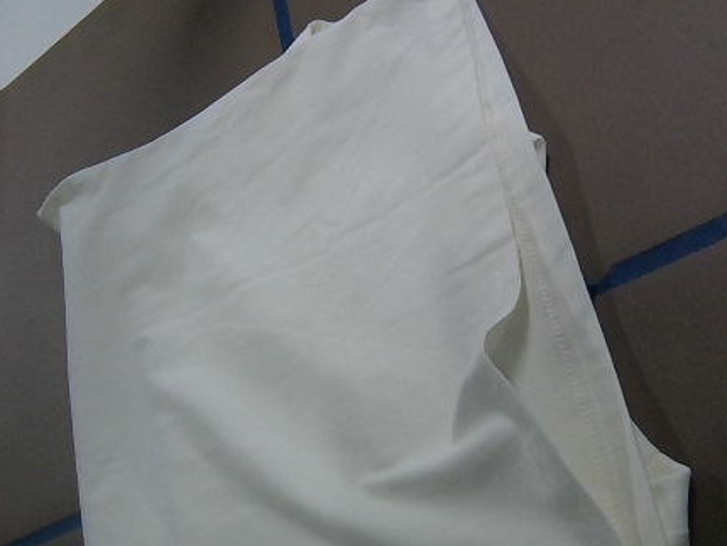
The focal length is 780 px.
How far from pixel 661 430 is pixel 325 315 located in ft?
0.605

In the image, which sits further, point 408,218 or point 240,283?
point 240,283

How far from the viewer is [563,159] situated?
35.9cm

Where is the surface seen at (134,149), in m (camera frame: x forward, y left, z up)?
(0.579, 0.162, 0.087)

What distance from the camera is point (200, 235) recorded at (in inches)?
19.68

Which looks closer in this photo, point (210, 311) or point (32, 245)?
point (210, 311)

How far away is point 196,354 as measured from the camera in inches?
18.12

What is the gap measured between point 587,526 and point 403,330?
0.431 ft

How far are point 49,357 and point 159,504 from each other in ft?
0.579

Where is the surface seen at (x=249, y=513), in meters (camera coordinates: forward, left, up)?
(0.400, 0.058, -0.123)

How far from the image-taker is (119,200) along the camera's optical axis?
546mm

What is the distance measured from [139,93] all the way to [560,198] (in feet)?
1.181

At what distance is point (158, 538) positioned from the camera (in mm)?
433

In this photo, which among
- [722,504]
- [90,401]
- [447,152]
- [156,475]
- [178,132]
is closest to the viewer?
[722,504]

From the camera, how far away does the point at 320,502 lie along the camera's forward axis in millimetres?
370

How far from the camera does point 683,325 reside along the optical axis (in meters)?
0.302

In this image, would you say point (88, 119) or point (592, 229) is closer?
point (592, 229)

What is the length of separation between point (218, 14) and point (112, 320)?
22.2 cm

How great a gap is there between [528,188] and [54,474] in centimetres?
36.3

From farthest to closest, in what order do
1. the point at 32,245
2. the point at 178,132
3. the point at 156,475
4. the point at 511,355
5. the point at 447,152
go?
the point at 32,245 → the point at 178,132 → the point at 156,475 → the point at 447,152 → the point at 511,355

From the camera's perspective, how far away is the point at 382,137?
1.417 feet

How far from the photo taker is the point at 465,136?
0.396 m

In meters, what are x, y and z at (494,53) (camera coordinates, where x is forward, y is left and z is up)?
(0.402, -0.067, 0.112)
